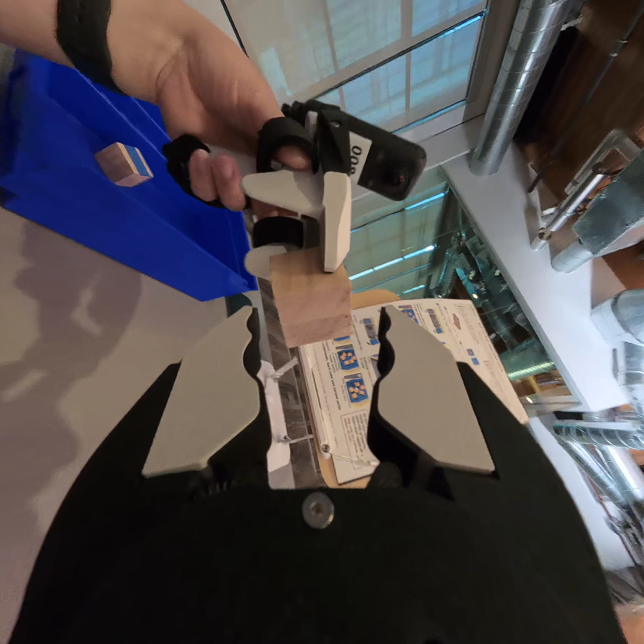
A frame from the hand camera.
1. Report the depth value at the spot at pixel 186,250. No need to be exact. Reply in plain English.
From where the picture was taken, the spot at pixel 186,250 is about 0.33 m away.
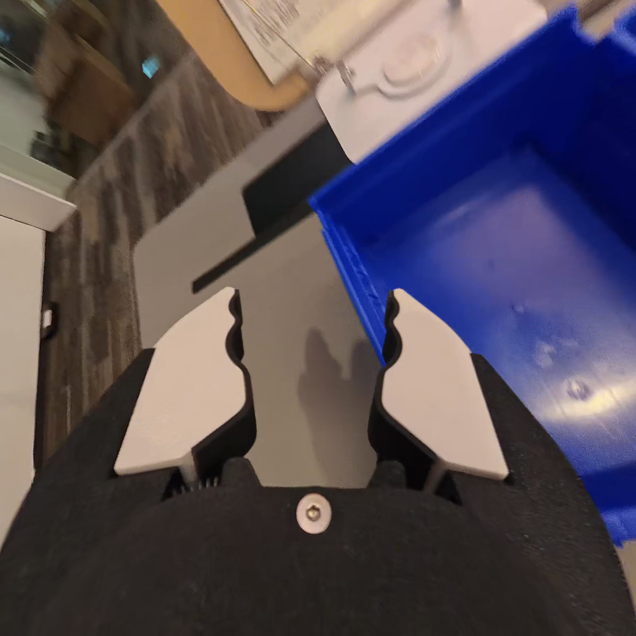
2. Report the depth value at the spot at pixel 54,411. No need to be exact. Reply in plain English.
From where the picture was taken, the spot at pixel 54,411 is about 2.05 m away.
